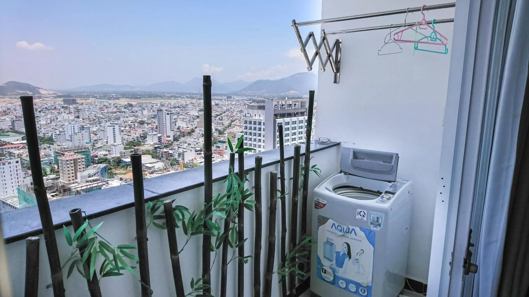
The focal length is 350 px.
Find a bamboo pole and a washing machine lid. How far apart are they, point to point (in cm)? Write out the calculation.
Bamboo pole: at (307, 165), depth: about 252.0 cm
Washing machine lid: at (369, 163), depth: about 258.8 cm
Difference across the image: about 46.2 cm
Depth difference = 258.8 - 252.0 = 6.8 cm
Total distance = sqrt(difference across the image^2 + depth difference^2) = sqrt(46.2^2 + 6.8^2) = 46.7 cm
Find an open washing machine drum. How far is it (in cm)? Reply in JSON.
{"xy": [356, 192], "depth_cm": 260.3}
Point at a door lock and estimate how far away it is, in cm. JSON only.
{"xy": [468, 257], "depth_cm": 137.6}
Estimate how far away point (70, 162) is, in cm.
144.7
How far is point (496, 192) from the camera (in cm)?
129.8
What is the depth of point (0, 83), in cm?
120.8
